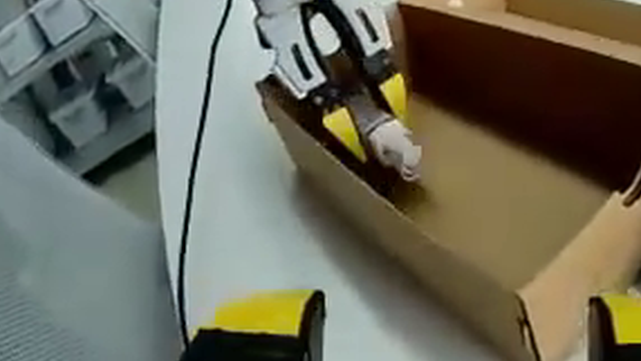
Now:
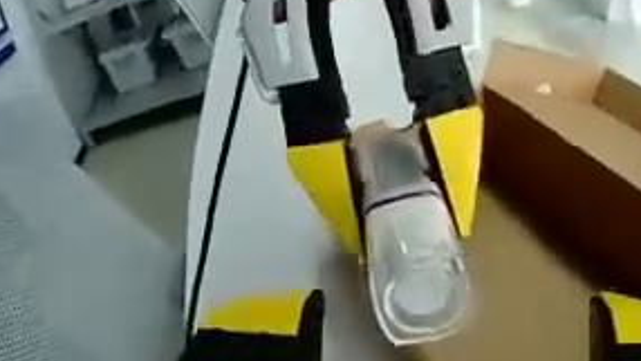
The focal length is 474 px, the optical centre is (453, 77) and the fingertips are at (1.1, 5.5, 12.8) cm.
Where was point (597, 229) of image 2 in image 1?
[515, 89]
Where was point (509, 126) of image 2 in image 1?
[427, 33]
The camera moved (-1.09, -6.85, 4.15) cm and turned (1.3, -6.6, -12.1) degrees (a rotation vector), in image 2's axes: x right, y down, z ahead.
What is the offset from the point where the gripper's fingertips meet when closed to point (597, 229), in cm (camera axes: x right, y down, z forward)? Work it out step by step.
Match in image 1: (515, 89)
Lens distortion: too large to triangulate
Estimated depth: about 30.3 cm
Right of the camera: about 9.8 cm
Down from the camera: about 10.4 cm
From the fingertips = (right, down, depth) - fingertips = (9.8, 10.4, 30.3) - (1.1, 5.5, 12.8) = (8.7, 4.9, 17.5) cm
Between the fingers? no
